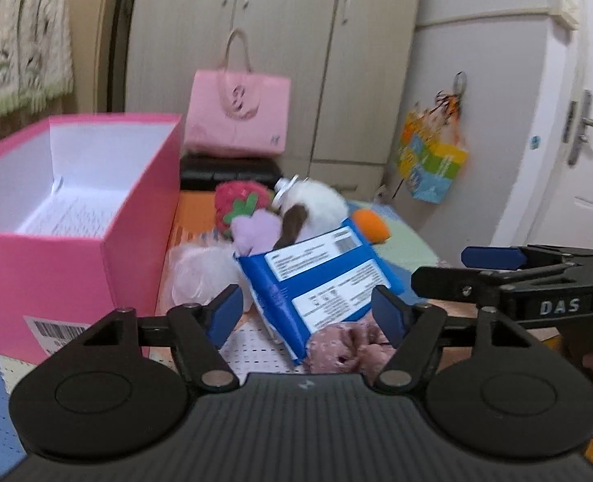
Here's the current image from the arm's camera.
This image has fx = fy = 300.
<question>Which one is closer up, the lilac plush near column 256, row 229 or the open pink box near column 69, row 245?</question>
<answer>open pink box</answer>
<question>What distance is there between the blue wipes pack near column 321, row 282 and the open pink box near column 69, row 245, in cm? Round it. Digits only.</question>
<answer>17</answer>
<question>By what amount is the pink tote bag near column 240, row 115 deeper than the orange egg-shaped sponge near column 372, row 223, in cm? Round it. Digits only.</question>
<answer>51</answer>
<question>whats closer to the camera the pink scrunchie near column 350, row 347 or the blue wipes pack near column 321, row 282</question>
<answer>pink scrunchie</answer>
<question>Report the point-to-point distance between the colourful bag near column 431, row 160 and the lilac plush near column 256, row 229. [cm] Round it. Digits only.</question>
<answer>69</answer>
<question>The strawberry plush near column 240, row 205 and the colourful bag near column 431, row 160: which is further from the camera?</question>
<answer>colourful bag</answer>
